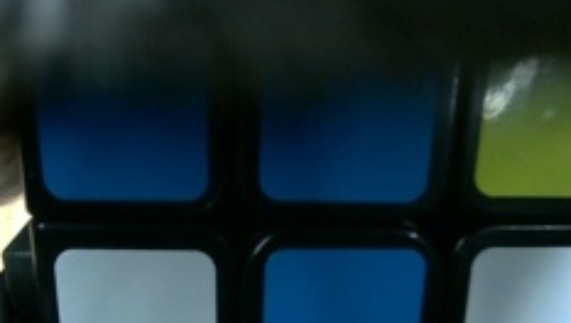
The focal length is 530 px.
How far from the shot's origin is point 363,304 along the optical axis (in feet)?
0.213

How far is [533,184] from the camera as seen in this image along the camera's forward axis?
0.064 metres

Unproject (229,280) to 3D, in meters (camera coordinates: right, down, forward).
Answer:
(-0.007, 0.015, 0.064)

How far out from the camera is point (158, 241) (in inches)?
2.50

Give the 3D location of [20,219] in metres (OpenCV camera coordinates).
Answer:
(-0.091, 0.020, 0.177)

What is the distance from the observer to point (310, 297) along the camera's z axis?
65mm

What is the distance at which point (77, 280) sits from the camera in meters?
0.064

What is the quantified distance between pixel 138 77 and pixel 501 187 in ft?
0.145

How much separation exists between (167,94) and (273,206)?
18 millimetres

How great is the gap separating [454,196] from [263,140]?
0.024 m

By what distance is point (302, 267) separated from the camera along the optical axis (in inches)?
2.53

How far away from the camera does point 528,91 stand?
0.207ft

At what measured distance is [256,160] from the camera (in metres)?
0.063

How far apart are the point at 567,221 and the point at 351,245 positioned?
0.085 ft

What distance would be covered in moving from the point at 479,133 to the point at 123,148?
1.63 inches

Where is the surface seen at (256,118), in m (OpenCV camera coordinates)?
(-0.004, -0.005, 0.063)

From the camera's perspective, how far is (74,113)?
61 mm
